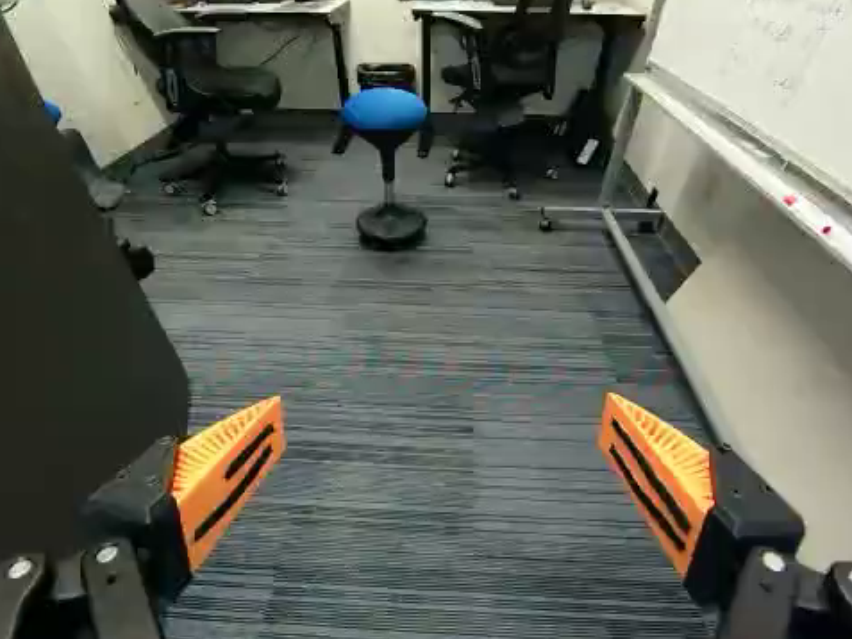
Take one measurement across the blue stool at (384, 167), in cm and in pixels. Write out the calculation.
Real size ≈ 61.2 cm
Edges: (384, 88), (384, 248)
Size in the image = 248 - 88 = 160 px
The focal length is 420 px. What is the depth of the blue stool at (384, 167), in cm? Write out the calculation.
Depth = focal length · real size / size in the image = 420 · 61.2 / 160 = 160.7 cm
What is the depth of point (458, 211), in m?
2.144
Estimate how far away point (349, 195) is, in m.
2.267
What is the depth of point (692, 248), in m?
1.699
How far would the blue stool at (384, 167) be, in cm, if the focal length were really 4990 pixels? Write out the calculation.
Depth = focal length · real size / size in the image = 4990 · 61.2 / 160 = 1908.7 cm
